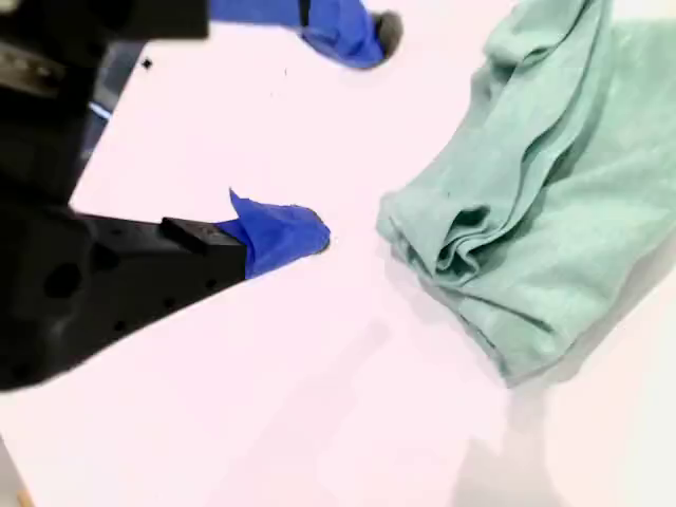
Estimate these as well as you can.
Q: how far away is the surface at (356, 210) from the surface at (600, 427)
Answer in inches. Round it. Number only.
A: 8
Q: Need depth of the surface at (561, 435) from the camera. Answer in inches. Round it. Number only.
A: 7
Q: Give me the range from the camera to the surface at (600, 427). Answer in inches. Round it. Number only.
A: 6
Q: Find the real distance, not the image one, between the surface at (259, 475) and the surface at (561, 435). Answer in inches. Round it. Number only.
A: 7
